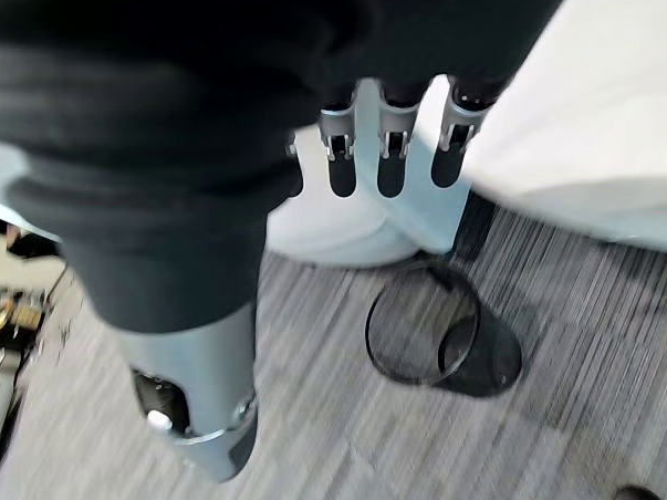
Question: What distance is the spot at pixel (631, 429) from the camera at?
A: 12.9 inches B: 20.8 inches
Answer: B

Question: What distance is the spot at pixel (613, 168) from the camera at?
A: 8.3 inches B: 4.9 inches
Answer: B

Question: What distance is the spot at pixel (604, 29) from the camera at?
A: 6.1 inches B: 3.5 inches C: 10.6 inches
Answer: A

Question: What distance is the spot at pixel (618, 25) from the camera at?
A: 2.0 inches B: 3.5 inches C: 1.2 inches D: 5.9 inches
Answer: D

Question: What distance is the spot at pixel (544, 284) from the camera at?
A: 59.9 inches B: 27.8 inches C: 40.8 inches D: 18.9 inches
Answer: B

Question: What distance is the spot at pixel (552, 293) from the camera at?
A: 27.1 inches B: 53.6 inches C: 106.1 inches D: 13.7 inches
Answer: A

Question: How far does the camera sit from the spot at pixel (92, 206)?
A: 1.8 inches B: 1.0 inches
Answer: A

